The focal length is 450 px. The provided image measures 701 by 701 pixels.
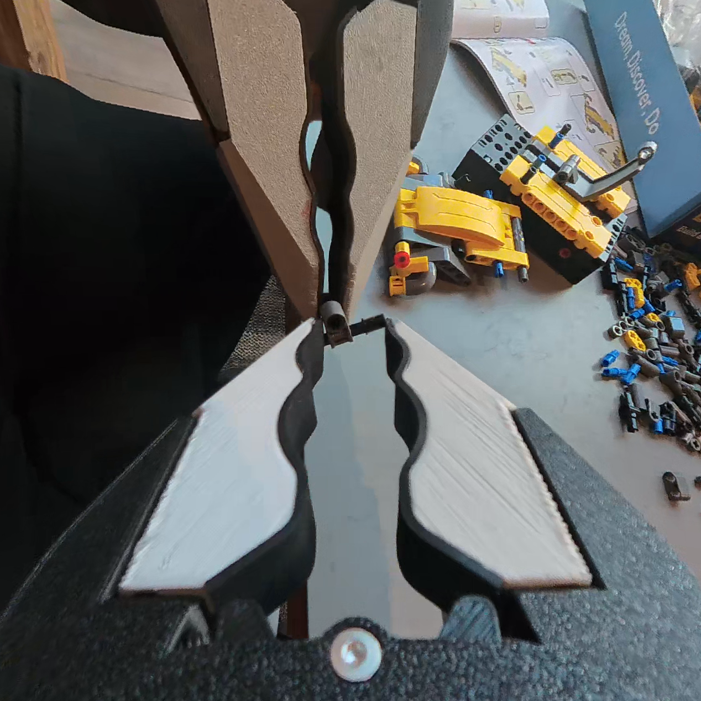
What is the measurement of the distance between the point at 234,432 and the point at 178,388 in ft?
0.875

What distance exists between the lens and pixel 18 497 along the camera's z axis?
23.3 cm

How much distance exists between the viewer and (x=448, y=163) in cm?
28.9

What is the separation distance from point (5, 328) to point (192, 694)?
12.74 inches

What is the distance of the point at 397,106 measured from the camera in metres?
0.145

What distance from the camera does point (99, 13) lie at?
22.3 cm

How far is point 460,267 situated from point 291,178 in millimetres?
123

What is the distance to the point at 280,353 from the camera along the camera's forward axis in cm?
11.6

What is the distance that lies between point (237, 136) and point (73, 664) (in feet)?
0.408

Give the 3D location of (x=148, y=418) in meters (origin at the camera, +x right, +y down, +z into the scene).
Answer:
(-0.143, 0.048, 0.316)

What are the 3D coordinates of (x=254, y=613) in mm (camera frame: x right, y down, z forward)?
(-13, 35, 57)

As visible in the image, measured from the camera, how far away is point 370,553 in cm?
16.9

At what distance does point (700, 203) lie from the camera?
29.5 centimetres

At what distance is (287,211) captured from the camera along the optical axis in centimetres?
13.8

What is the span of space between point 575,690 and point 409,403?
61 mm

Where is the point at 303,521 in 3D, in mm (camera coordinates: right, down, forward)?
(-8, 28, 72)

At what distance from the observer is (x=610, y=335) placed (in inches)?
10.74
